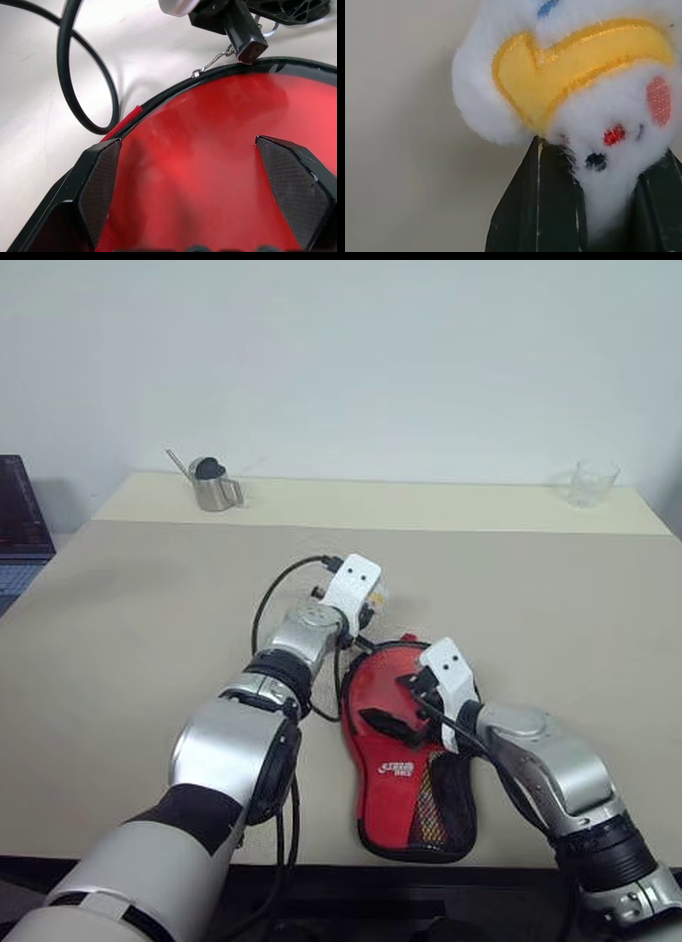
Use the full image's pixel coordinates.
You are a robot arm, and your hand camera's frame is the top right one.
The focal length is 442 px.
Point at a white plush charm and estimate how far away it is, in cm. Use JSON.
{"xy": [576, 60], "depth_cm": 7.4}
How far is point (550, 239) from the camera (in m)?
0.061
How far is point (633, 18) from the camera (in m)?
0.079
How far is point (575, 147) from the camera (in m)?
0.069
